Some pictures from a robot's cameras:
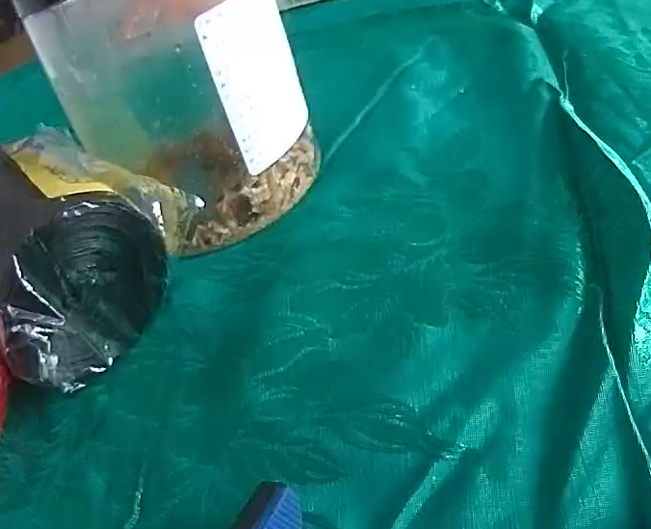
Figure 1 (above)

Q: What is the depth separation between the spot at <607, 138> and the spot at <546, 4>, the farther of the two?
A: about 10.6cm
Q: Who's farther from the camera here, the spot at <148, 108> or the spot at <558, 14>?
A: the spot at <558, 14>
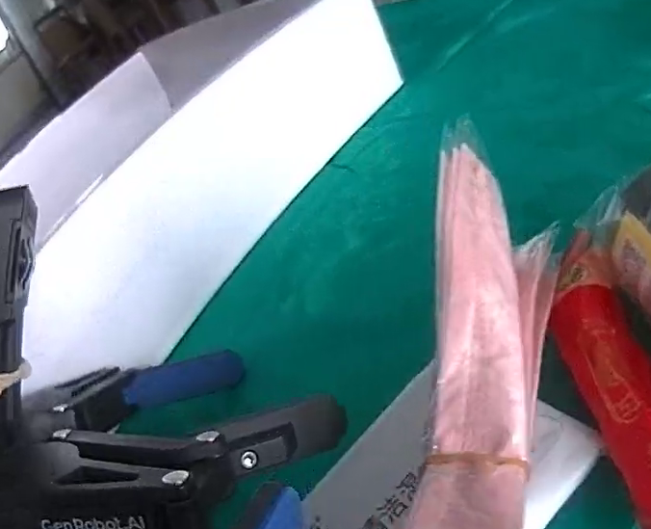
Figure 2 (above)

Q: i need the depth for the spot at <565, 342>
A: about 17.9cm
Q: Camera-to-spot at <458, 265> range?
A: about 17.2cm
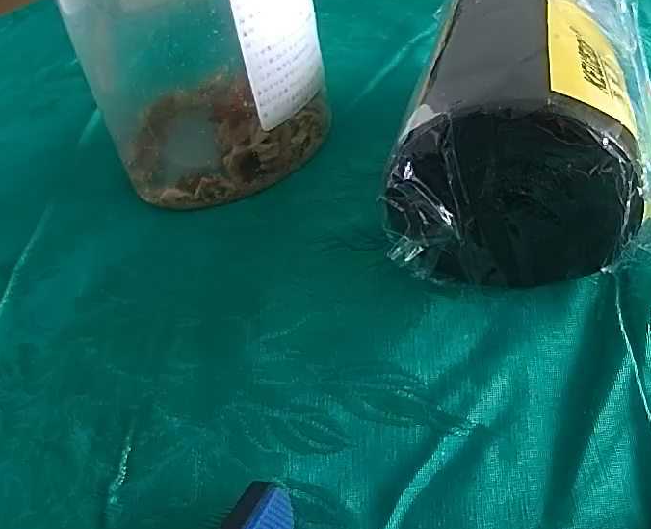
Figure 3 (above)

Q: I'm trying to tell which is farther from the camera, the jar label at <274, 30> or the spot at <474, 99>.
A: the jar label at <274, 30>
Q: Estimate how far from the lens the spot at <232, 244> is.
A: about 18.4cm
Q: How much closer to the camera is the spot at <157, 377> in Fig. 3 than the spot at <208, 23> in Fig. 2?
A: 34.6cm
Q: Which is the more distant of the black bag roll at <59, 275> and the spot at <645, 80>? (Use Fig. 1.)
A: the spot at <645, 80>
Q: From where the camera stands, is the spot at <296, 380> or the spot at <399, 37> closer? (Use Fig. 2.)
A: the spot at <296, 380>
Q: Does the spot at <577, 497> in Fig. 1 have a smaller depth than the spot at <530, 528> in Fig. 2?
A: yes
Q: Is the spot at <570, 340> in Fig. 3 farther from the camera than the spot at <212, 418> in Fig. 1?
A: no
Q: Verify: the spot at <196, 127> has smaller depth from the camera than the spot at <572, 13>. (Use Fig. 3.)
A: no
